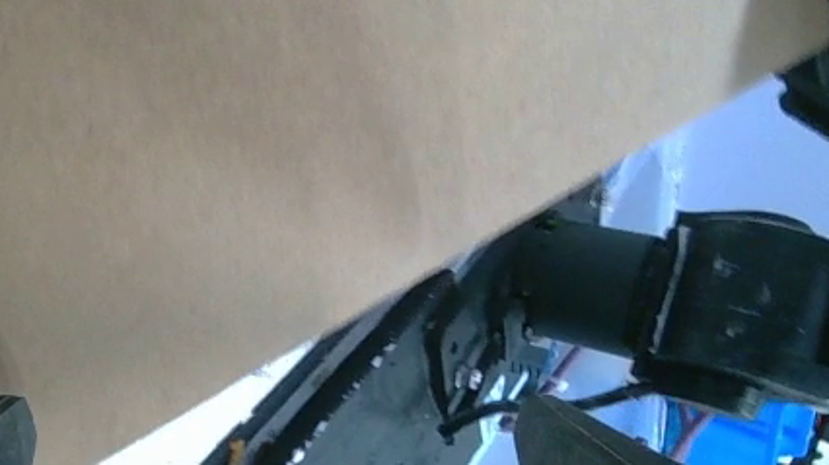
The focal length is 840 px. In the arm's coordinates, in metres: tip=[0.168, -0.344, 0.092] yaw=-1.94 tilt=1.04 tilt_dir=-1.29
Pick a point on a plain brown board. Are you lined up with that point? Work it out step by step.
Plain brown board: pixel (339, 71)
Spot straight below the gripper: (168, 367)
Error right in the picture ~ 0.017 m
Error up in the picture ~ 0.057 m
Picture right, in the arm's axes = (cos(yaw), sin(yaw)) = (cos(-1.94), sin(-1.94)) = (-0.361, -0.933)
Picture up, in the arm's axes = (-sin(yaw), cos(yaw)) = (0.933, -0.361)
Move = error right * picture right + error up * picture up = 0.017 * (-0.361, -0.933) + 0.057 * (0.933, -0.361) = (0.047, -0.036) m
New position = tip + move = (0.168, -0.344) + (0.047, -0.036) = (0.215, -0.380) m
Distance to move = sqrt(0.047**2 + (-0.036)**2) = 0.059 m
Lined up (within 0.02 m)? 0.059 >= 0.02, so no
